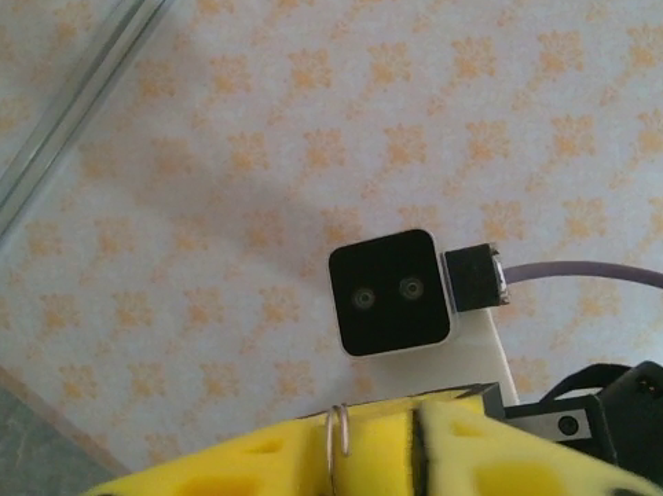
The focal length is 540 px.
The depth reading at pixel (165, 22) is 25 inches.
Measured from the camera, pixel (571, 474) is 3 inches away.
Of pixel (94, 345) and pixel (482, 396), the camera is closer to pixel (482, 396).
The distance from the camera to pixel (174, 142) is 26 inches.
